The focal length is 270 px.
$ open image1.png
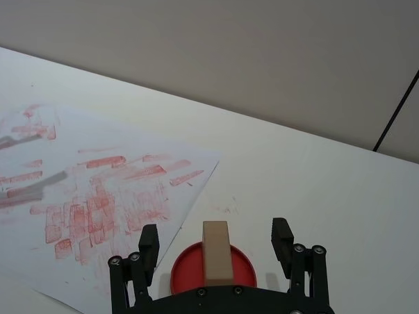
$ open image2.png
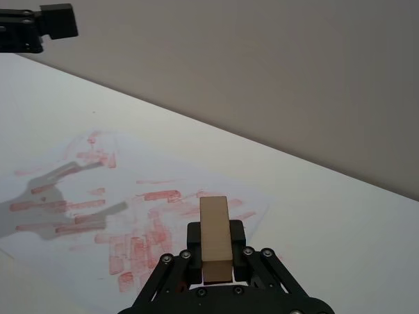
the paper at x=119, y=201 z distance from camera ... 30.5 cm
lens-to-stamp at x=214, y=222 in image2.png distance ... 15.8 cm
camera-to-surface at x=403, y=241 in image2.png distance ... 29.9 cm
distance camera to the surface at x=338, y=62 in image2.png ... 35.4 cm
